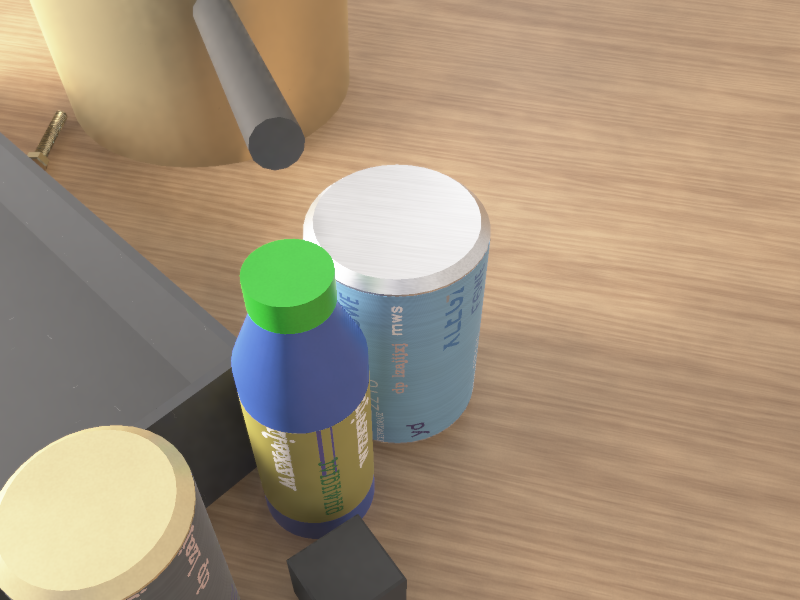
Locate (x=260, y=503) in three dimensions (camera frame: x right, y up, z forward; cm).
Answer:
(-6.1, -9.0, 35.2)

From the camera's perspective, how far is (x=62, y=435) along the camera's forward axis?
372mm

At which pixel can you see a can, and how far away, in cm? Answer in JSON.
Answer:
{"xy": [409, 289], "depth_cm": 29.2}

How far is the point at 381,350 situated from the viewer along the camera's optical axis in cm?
31.7

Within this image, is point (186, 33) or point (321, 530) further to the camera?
point (186, 33)

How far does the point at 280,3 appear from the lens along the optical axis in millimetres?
449

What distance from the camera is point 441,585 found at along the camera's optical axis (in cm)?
32.8

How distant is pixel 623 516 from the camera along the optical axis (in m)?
0.35

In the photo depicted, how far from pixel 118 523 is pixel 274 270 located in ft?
0.29

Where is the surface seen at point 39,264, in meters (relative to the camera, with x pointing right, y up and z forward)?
(-0.201, 0.020, 0.446)

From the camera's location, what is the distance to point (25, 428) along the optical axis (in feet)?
1.23

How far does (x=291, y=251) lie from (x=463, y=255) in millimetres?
71

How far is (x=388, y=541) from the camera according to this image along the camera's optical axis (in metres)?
0.34

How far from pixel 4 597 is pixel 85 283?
0.19 m

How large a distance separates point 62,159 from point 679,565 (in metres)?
0.43

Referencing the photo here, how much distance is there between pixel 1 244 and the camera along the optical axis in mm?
457

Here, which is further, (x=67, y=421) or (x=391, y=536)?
(x=67, y=421)

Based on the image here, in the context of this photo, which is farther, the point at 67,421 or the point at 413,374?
the point at 67,421
